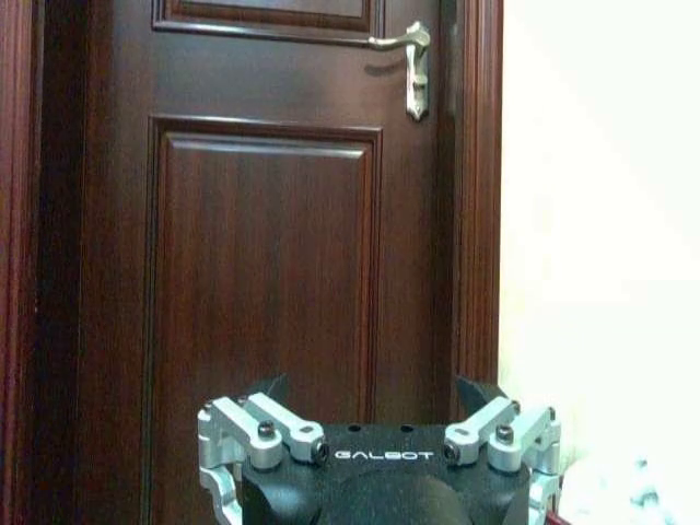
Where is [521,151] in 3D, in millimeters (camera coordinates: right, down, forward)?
(294, -151, 632)

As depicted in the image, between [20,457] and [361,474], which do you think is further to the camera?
[20,457]

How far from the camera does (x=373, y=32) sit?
28.31 inches

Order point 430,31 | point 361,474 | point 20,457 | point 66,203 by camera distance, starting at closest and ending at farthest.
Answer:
point 361,474 < point 20,457 < point 66,203 < point 430,31

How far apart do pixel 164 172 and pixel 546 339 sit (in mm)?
744

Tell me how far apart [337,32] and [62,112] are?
0.505 m

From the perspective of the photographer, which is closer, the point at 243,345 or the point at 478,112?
the point at 478,112

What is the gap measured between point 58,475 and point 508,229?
849 mm

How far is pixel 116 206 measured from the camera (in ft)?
2.192

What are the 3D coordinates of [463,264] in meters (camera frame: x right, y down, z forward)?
(0.184, 0.000, 0.610)

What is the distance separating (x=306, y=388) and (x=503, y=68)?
0.576m

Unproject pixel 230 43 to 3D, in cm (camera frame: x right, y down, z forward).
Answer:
(-24.8, -32.6, 69.5)

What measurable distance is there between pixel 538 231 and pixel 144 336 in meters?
0.743

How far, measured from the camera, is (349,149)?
710mm

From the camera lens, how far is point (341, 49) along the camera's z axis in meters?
0.713

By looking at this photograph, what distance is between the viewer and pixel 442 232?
2.226ft

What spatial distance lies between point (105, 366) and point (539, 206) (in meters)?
0.831

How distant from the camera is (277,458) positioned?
127 mm

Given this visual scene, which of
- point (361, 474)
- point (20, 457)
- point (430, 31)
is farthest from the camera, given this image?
point (430, 31)

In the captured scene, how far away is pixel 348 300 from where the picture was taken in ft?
2.308

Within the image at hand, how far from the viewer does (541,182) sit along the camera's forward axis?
0.634 meters

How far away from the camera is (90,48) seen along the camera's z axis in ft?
2.199
